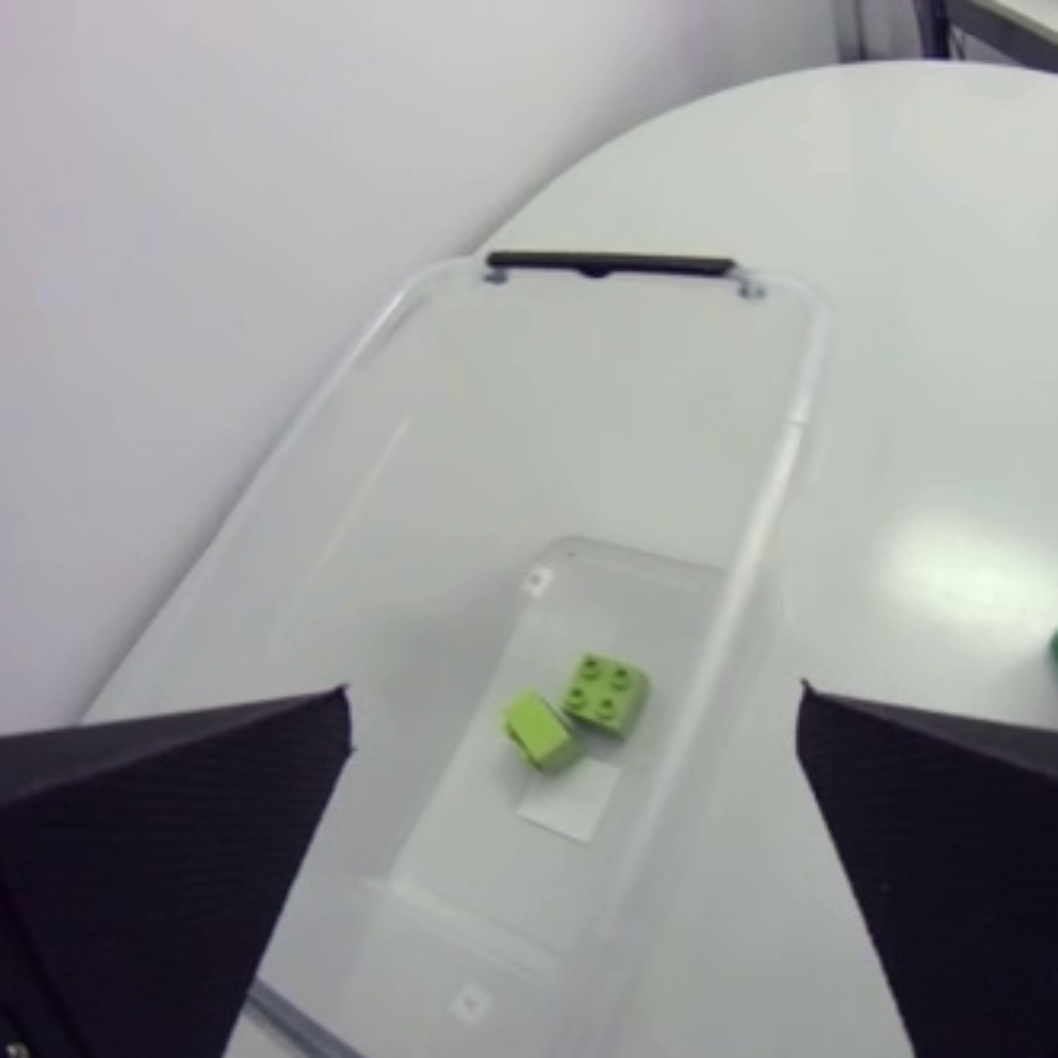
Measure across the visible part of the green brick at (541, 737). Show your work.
Physical size ≈ 3.9 cm
Edges: (512, 702), (565, 766)
Size in pixels = √((565 - 512)² + (766 - 702)²) = 83 px
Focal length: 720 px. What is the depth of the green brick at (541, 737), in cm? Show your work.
Depth = focal length · physical size / size in pixels = 720 · 3.9 / 83 = 33.8 cm
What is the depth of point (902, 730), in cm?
7.6
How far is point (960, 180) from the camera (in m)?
0.52
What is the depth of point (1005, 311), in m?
0.42
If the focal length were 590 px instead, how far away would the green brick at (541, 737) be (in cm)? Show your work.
Depth = focal length · physical size / size in pixels = 590 · 3.9 / 83 = 27.7 cm
